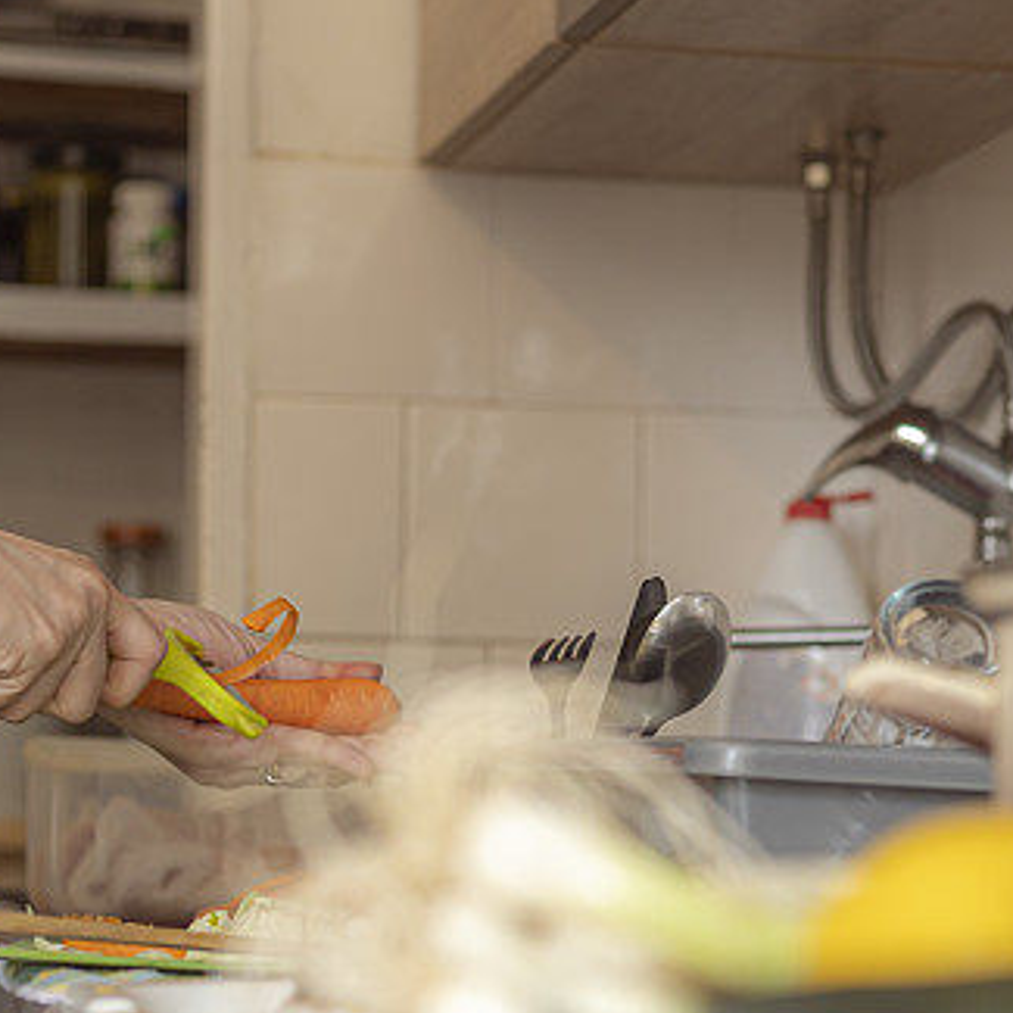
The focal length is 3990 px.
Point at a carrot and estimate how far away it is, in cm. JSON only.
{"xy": [294, 702], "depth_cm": 251.2}
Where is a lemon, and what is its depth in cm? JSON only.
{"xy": [967, 902], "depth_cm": 132.7}
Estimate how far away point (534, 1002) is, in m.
1.342
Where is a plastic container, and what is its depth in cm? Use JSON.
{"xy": [160, 830], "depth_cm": 247.1}
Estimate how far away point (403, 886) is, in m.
1.400
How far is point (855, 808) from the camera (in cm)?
200.3
